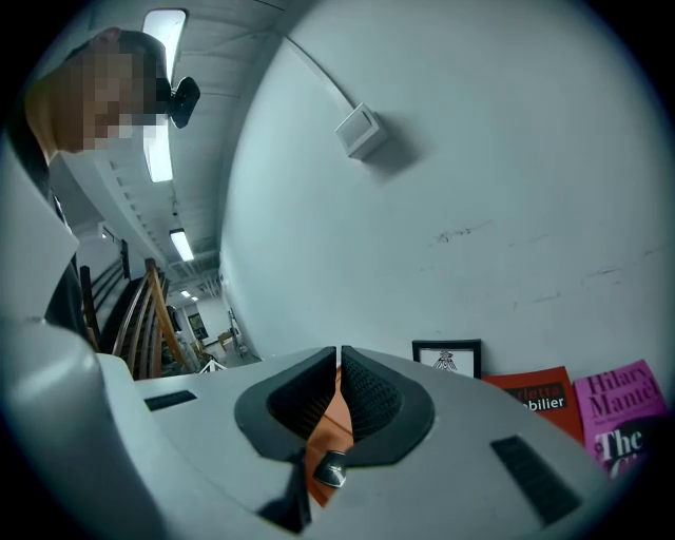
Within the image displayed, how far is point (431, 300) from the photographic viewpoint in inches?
11.67

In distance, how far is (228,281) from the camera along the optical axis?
2508 millimetres

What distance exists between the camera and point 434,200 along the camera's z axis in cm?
24.7

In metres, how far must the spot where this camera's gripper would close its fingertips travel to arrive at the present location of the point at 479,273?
0.281

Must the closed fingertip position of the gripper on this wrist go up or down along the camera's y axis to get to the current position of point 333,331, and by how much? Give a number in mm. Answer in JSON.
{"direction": "down", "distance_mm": 181}

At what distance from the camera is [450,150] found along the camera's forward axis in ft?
0.644

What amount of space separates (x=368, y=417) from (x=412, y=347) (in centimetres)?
33.7

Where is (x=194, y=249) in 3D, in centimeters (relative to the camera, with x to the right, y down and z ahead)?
(-289.8, -41.7, 258.3)

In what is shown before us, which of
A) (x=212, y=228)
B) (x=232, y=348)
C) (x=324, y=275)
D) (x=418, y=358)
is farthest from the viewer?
(x=232, y=348)

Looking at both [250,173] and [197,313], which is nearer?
[250,173]

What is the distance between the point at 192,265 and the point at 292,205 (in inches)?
150.93

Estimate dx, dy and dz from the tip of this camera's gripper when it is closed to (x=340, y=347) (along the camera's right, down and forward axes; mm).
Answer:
(17, 246, 473)

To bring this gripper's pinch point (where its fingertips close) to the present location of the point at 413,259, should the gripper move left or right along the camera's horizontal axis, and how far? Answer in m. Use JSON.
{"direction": "right", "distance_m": 0.162}

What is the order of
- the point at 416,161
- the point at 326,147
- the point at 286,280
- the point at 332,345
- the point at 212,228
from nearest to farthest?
1. the point at 416,161
2. the point at 326,147
3. the point at 332,345
4. the point at 286,280
5. the point at 212,228

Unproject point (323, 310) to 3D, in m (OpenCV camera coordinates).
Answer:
(-0.054, 0.155, 0.594)

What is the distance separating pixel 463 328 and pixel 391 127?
427 mm

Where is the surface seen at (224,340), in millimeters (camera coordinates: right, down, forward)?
(-3519, 2180, 4107)

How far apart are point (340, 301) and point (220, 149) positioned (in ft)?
6.051

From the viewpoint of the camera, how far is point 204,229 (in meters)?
2.255

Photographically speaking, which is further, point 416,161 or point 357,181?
point 357,181

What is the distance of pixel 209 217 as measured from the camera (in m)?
2.061

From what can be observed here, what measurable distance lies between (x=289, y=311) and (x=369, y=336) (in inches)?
20.85

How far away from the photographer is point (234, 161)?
3.123 feet

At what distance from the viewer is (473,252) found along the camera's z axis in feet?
0.732

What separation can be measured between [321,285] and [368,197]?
33.5 centimetres

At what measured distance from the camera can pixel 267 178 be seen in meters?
0.642

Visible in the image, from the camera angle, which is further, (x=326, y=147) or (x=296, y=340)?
(x=296, y=340)
